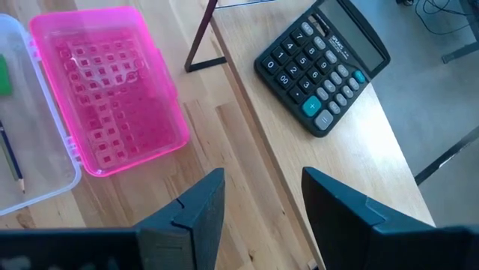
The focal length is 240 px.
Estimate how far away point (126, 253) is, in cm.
3.6
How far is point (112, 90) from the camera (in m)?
0.342
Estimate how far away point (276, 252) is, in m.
0.400
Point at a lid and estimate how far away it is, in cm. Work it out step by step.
Pixel: (114, 87)
Edge pixels: (57, 101), (163, 61)
Apparent size = sqrt((163 - 57)^2 + (101 - 61)^2) = 113 px
Actual size ≈ 14.9 cm
Depth = focal length * actual size / apparent size = 240 * 14.9 / 113 = 31.6 cm
